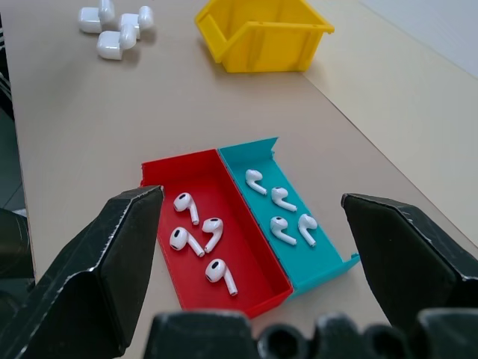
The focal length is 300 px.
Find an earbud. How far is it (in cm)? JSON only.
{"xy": [183, 202], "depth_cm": 26.8}
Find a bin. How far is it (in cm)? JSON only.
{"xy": [251, 35], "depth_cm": 39.7}
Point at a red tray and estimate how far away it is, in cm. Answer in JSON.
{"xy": [199, 173], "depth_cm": 30.0}
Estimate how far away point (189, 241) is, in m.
0.25
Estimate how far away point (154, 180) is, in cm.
27.9
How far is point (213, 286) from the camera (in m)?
0.23
